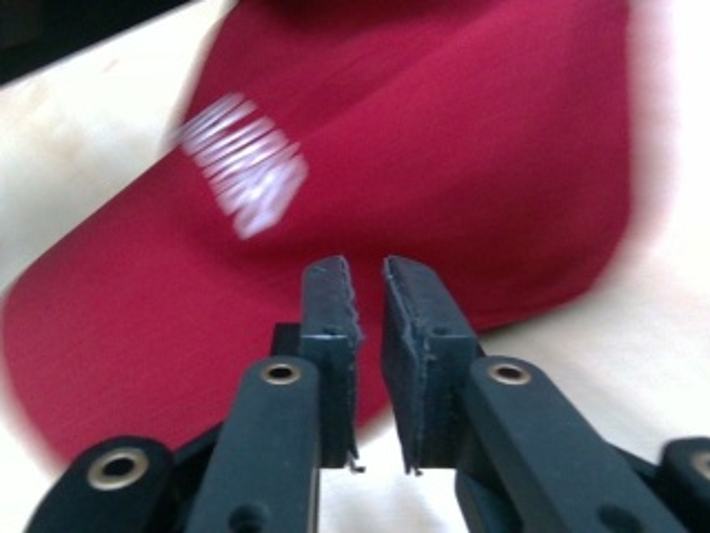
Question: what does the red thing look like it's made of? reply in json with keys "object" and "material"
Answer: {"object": "red item", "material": "fabric"}

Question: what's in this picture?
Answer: a dark two-fingered gripper is over a red, fabric-looking item with a whitish mark on it, lying on a pale surface, and the shot is a bit blurry.

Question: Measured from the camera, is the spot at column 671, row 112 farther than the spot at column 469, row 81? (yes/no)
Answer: yes

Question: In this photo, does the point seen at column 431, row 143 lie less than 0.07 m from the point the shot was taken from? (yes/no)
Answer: no

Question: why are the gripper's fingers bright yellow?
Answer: they aren't yellow, they're a dark grey or black.

